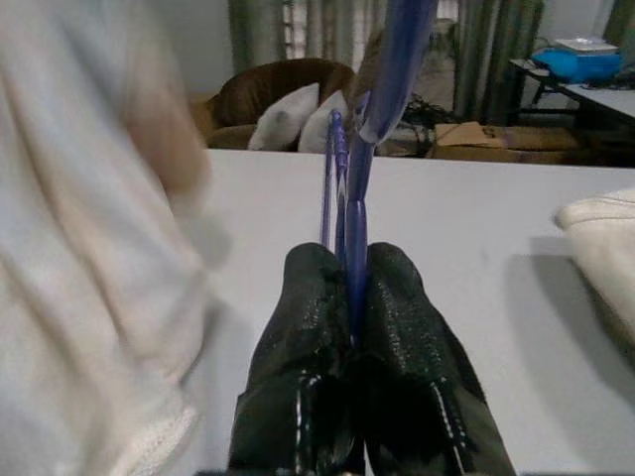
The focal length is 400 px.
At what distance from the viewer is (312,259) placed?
8.2 cm

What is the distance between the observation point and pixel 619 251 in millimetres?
241

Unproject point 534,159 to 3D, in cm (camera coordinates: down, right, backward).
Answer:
(-21.2, 61.2, -113.5)

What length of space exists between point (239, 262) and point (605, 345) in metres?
0.26

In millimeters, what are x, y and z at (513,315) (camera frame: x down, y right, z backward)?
(56, 134, -276)

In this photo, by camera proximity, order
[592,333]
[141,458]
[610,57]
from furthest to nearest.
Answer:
[610,57] > [592,333] > [141,458]

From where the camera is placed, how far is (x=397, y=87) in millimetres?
61

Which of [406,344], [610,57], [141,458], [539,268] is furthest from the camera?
[610,57]

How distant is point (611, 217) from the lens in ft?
0.90

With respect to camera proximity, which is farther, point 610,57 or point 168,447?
point 610,57

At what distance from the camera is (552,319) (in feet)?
0.89

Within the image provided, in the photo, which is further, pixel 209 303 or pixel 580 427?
pixel 209 303

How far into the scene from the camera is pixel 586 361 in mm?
239

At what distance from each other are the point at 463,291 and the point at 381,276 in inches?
9.73

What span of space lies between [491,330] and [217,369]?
17.4 centimetres

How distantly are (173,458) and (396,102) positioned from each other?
0.19 metres

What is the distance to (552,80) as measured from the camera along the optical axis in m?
1.26

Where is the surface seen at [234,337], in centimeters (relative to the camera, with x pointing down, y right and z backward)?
(6.4, -5.2, -25.1)

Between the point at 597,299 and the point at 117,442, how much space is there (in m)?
0.32

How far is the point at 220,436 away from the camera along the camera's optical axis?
0.19 metres

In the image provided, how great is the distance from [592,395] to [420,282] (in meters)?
0.20

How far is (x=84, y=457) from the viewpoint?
178mm

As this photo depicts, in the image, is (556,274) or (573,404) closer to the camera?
(573,404)
